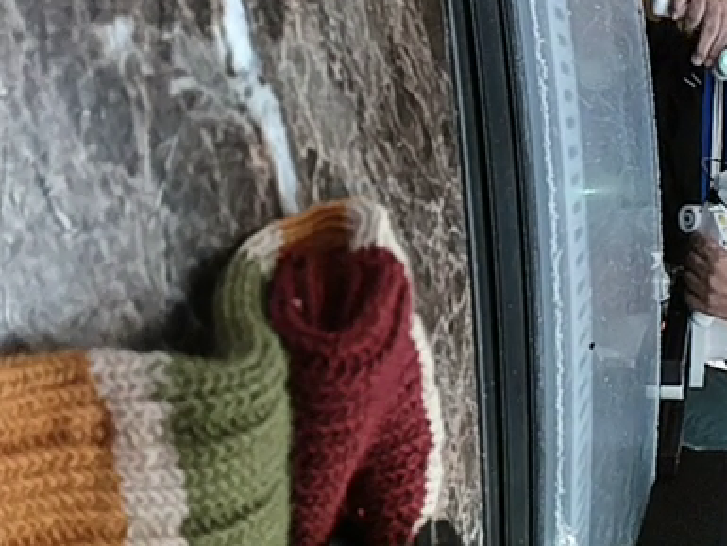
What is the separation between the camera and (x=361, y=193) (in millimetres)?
114

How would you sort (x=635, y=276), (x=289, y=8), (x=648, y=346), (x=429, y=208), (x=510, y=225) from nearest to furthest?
(x=289, y=8), (x=429, y=208), (x=510, y=225), (x=635, y=276), (x=648, y=346)

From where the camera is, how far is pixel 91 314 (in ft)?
0.21

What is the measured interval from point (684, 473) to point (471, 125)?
63.4 cm

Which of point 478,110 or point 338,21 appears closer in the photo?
point 338,21

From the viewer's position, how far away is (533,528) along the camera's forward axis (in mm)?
222

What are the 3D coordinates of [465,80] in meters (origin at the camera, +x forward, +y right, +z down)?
(0.156, 0.026, -0.048)

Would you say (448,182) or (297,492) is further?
(448,182)

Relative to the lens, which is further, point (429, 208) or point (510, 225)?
point (510, 225)

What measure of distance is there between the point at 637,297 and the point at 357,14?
37.0 cm

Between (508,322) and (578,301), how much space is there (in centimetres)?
8.0

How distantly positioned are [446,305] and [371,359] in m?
0.07

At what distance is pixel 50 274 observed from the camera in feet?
0.20

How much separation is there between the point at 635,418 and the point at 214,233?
0.44m

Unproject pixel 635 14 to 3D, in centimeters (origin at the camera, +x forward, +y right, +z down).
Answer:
(49.8, 23.8, -22.1)

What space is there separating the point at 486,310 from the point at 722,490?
1.910ft

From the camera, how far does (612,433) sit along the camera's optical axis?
338 millimetres

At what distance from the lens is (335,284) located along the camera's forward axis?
7.7 centimetres

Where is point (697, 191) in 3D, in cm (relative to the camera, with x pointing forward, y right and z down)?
(74.9, 42.8, -9.6)

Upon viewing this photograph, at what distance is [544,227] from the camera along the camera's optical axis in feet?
0.68

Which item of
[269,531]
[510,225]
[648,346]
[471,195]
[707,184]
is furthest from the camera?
[707,184]

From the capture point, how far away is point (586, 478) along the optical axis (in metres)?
0.28

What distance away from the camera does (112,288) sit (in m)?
0.07
